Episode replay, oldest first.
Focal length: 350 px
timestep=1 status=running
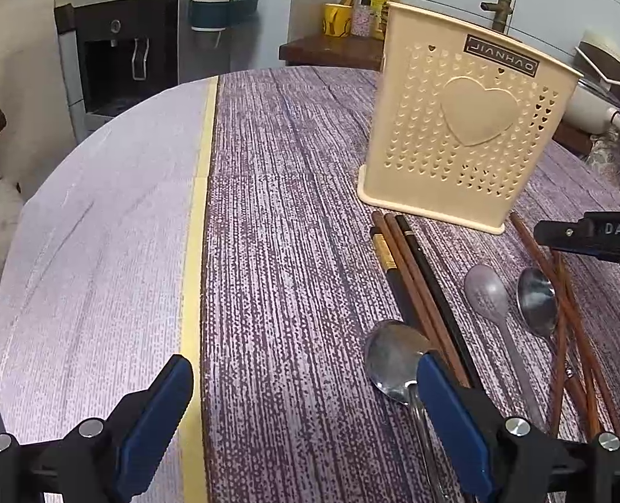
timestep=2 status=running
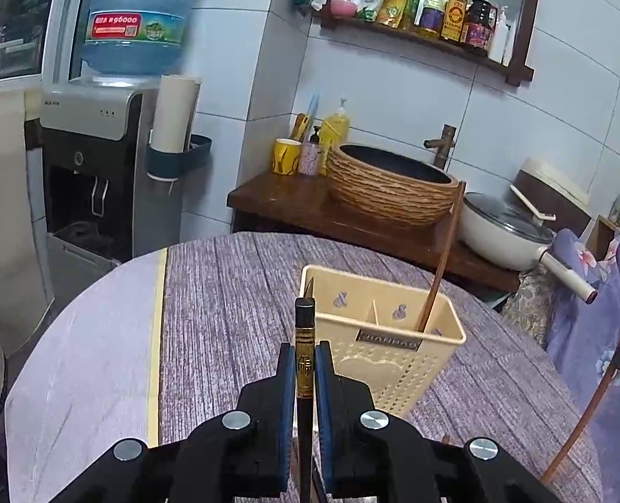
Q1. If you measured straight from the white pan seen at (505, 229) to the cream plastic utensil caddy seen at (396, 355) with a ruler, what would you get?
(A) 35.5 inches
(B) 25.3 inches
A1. B

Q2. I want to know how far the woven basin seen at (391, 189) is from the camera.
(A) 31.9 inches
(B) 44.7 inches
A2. A

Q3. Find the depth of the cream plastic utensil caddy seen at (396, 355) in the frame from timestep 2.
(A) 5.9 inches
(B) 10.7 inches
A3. B

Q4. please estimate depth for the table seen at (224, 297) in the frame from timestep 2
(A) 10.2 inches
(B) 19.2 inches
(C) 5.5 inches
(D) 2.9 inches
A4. B

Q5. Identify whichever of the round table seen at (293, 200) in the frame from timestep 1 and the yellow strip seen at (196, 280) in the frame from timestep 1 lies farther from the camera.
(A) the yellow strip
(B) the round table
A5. B

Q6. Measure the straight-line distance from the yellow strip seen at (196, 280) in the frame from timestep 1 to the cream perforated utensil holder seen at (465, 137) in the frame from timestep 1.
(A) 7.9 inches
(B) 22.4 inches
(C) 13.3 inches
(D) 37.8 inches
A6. A

